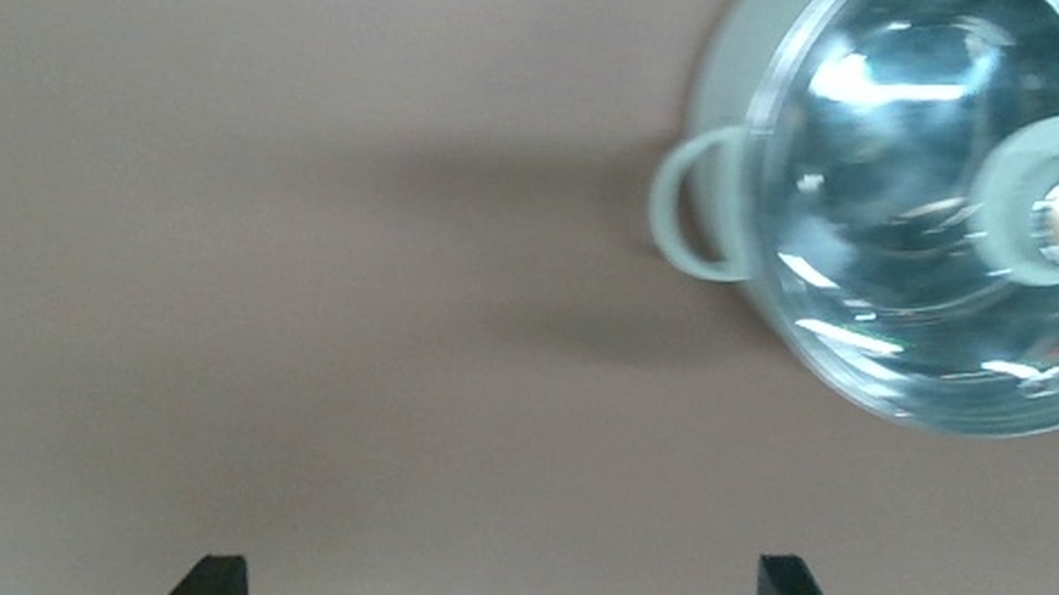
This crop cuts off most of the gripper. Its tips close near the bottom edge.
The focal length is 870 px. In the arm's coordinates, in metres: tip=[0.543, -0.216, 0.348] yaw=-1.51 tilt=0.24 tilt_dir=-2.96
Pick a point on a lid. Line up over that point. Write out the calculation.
Lid: at (1006, 171)
Where the gripper would land: (520, 159)
Error right in the picture ≈ 0.199 m
Error up in the picture ≈ 0.025 m
Picture right, in the arm's axes = (cos(yaw), sin(yaw)) = (cos(-1.51), sin(-1.51)) = (0.061, -0.998)
Picture up, in the arm's axes = (-sin(yaw), cos(yaw)) = (0.998, 0.061)
Move = error right * picture right + error up * picture up = 0.199 * (0.061, -0.998) + 0.025 * (0.998, 0.061) = (0.037, -0.197) m
Goal = tip + move = (0.543, -0.216) + (0.037, -0.197) = (0.580, -0.413) m
Distance to move = sqrt(0.037^2 + (-0.197)^2) = 0.200 m
Lined up before moving (within 0.02 m)? 0.200 >= 0.02, so no
